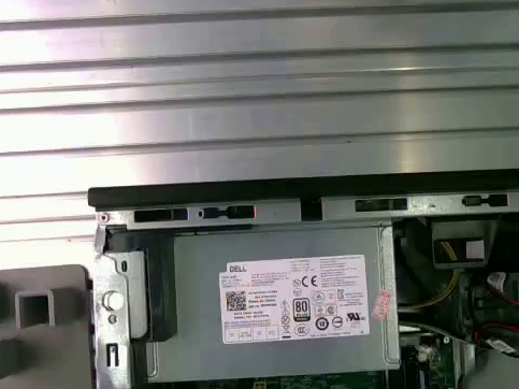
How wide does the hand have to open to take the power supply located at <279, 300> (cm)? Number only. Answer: 7.7
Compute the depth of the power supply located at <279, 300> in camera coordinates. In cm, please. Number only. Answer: 22.4
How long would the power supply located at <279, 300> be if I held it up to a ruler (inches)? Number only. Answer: 4.4
